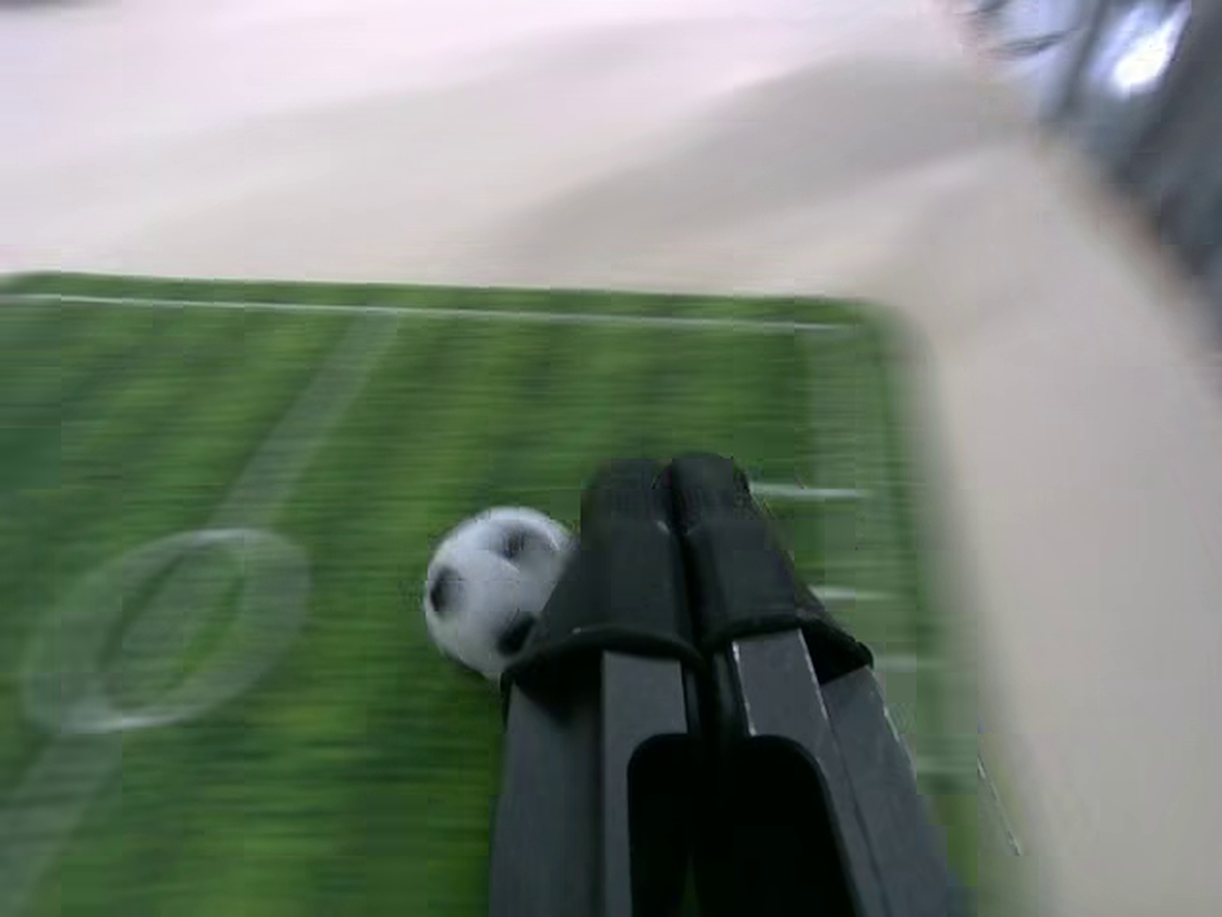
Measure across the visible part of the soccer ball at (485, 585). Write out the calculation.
Actual size ≈ 2.2 cm
Endpoints: (451, 656), (524, 509)
Size in the image = √((524 - 451)² + (656 - 509)²) = 164 px
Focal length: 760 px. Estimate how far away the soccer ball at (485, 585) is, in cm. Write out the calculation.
Depth = focal length · actual size / size in the image = 760 · 2.2 / 164 = 10.2 cm
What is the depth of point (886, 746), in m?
0.061
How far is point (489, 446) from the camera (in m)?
0.150
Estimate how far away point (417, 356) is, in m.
0.172
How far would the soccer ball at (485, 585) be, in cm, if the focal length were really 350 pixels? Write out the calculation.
Depth = focal length · actual size / size in the image = 350 · 2.2 / 164 = 4.7 cm
